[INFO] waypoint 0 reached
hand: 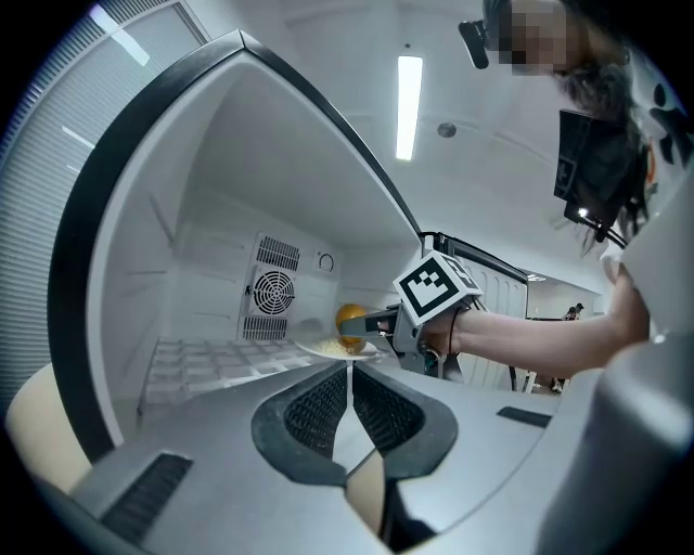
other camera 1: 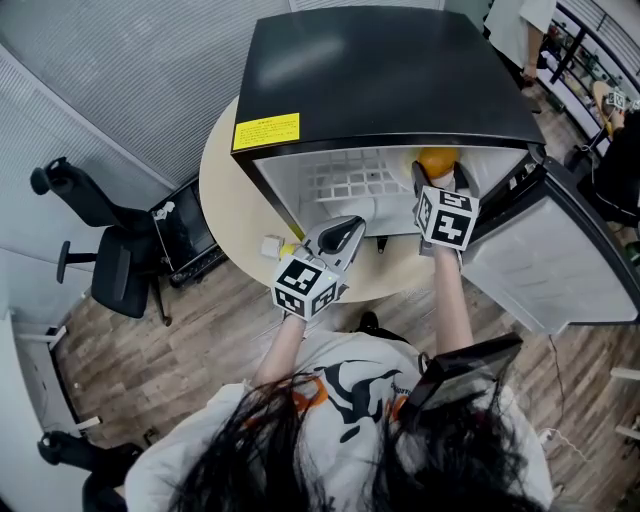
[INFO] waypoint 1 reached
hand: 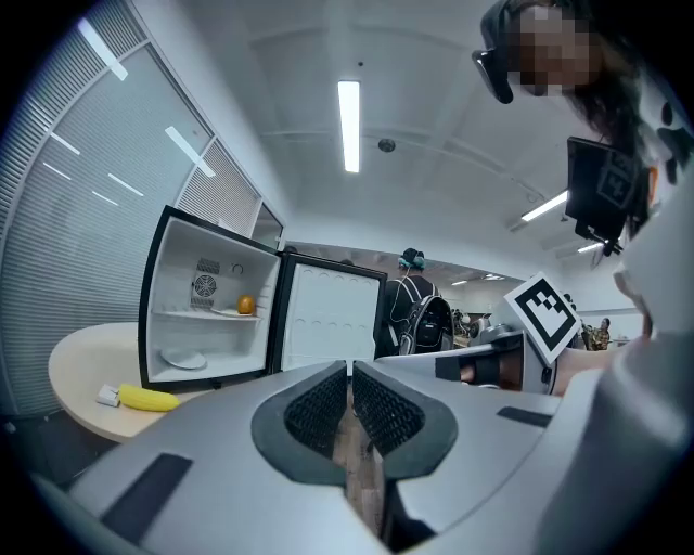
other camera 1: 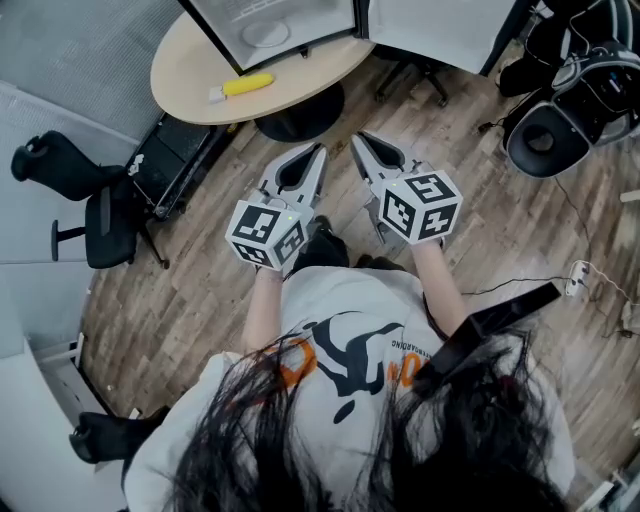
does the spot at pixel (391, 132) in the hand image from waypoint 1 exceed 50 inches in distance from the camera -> Yes
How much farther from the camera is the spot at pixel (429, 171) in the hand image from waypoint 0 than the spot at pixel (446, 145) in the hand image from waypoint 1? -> 18.4 inches
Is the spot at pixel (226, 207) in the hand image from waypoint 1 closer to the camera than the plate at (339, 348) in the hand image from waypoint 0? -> No
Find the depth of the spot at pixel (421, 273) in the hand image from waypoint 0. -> 7.1 inches
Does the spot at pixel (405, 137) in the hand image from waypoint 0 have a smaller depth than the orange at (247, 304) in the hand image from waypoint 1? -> No
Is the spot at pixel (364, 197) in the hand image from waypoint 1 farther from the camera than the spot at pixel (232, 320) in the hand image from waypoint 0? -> Yes
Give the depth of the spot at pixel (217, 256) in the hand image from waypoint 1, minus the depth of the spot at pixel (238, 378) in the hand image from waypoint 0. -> 16.0 inches
